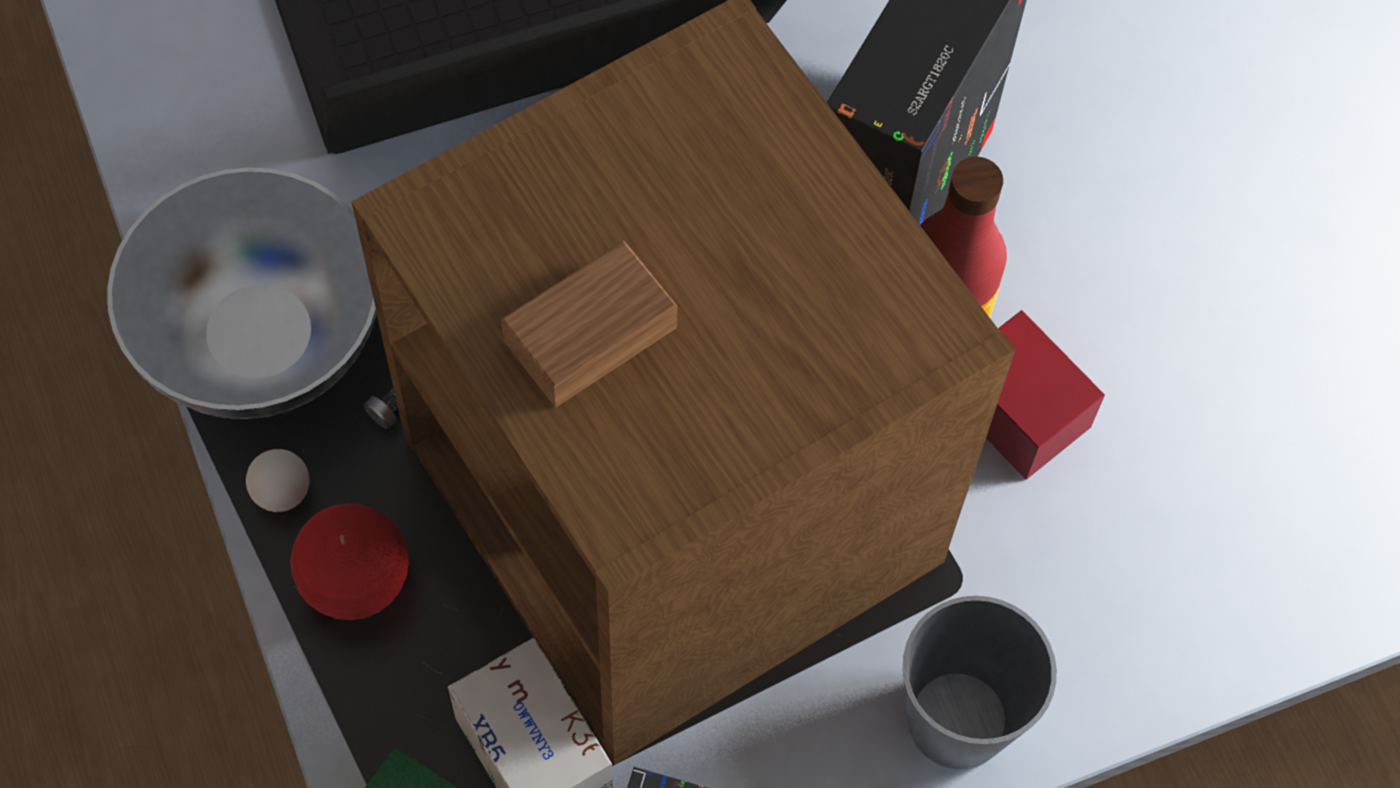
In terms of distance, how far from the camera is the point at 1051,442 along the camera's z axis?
5.049ft

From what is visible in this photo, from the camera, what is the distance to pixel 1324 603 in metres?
1.546

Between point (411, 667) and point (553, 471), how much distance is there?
1.107ft

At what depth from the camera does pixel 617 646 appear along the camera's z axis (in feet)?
4.214

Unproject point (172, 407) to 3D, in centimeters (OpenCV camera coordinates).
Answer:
(-51.0, 1.3, 234.0)

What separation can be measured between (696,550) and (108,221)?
135.7 centimetres

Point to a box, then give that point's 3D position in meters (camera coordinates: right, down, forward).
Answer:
(1040, 400), at (0.217, 0.004, 1.538)

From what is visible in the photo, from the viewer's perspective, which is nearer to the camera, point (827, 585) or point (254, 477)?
point (827, 585)

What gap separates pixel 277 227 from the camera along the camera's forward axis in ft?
5.278

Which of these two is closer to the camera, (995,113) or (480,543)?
(480,543)

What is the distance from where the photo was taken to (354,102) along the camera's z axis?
149.5cm

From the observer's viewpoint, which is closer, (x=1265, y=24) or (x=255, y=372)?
(x=255, y=372)

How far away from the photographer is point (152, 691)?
87.56 inches

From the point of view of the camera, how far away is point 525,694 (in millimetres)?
1436

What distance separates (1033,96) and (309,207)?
20.00 inches

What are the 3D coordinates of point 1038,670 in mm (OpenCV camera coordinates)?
(201, 164, 1438)

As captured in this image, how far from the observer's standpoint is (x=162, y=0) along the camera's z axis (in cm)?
170.9

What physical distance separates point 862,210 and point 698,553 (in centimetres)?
20.7

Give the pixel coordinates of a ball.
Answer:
[277, 480]
